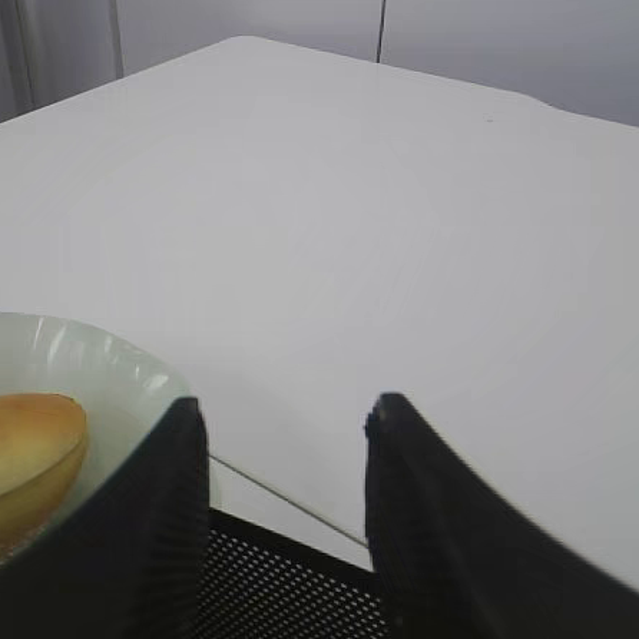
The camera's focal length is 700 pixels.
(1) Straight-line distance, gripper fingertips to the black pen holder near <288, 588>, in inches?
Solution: 4.0 inches
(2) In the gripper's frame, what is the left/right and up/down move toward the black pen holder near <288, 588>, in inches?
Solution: right 0.1 inches; down 3.6 inches
